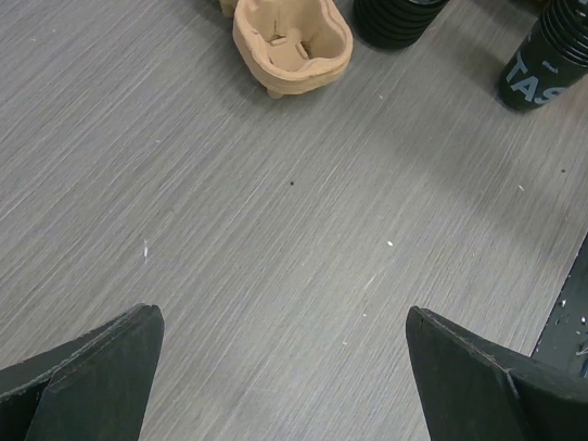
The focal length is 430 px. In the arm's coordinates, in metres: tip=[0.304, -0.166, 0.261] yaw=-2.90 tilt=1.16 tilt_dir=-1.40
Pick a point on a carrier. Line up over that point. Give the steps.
Carrier: pixel (292, 43)
Spot straight below the gripper: (238, 357)
Error right in the picture ≈ 0.043 m
Error up in the picture ≈ 0.322 m
Picture right, in the arm's axes = (cos(yaw), sin(yaw)) = (cos(-2.90), sin(-2.90)) = (-0.971, -0.239)
Picture up, in the arm's axes = (-sin(yaw), cos(yaw)) = (0.239, -0.971)
Move = error right × picture right + error up × picture up = 0.043 × (-0.971, -0.239) + 0.322 × (0.239, -0.971) = (0.035, -0.323) m
New position = tip + move = (0.304, -0.166) + (0.035, -0.323) = (0.339, -0.489) m
Length of the move = √(0.035² + (-0.323)²) = 0.325 m
Lined up already (within 0.02 m)? 0.325 ≥ 0.02, so no
